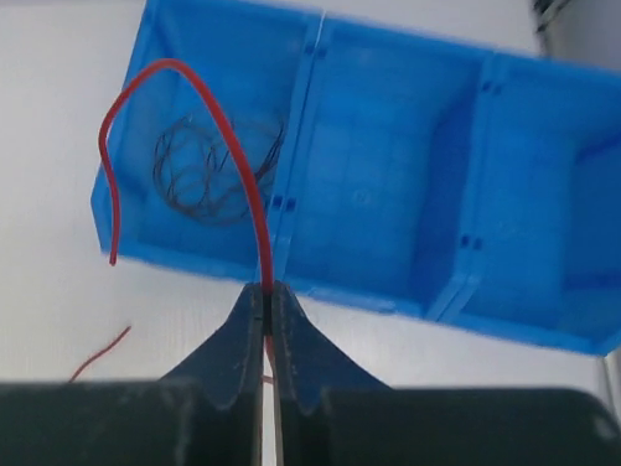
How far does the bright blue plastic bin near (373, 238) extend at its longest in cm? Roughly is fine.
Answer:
Approx. 24 cm
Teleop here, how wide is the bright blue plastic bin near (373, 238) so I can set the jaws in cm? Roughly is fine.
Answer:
Approx. 15 cm
